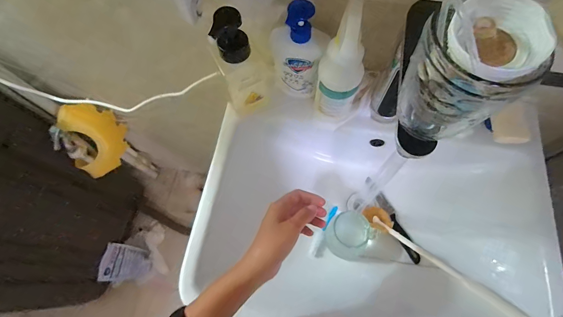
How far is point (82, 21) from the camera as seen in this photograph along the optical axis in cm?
64.8

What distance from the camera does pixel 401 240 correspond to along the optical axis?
607 mm

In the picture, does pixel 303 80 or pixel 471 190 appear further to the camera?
pixel 471 190

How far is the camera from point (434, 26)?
0.204 m

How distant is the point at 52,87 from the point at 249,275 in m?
0.811

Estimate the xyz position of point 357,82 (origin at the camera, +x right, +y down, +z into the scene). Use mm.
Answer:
(114, -112, 450)

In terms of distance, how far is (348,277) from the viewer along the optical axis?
61.9cm

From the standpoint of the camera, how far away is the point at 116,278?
4.033ft

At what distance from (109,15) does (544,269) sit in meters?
0.878

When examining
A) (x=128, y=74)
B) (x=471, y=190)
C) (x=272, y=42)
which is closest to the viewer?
(x=272, y=42)

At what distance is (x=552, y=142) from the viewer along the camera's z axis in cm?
66.7

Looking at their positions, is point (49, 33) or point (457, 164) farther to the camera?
point (49, 33)

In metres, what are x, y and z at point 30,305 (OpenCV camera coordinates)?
(-0.850, 0.499, 1.131)

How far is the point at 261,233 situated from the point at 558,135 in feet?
2.330

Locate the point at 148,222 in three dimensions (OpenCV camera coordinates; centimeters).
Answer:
(-55.6, 27.0, 136.2)

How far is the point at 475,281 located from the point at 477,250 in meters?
0.053

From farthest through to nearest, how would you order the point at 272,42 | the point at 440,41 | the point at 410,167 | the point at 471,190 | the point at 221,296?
the point at 410,167 > the point at 471,190 > the point at 272,42 > the point at 221,296 > the point at 440,41

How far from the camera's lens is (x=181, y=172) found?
148.7 centimetres

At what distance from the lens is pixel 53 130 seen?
825 mm

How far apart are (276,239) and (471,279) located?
39.5cm

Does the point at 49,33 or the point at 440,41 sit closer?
the point at 440,41

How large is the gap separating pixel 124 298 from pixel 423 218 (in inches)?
50.13

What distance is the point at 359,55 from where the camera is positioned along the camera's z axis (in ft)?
1.363
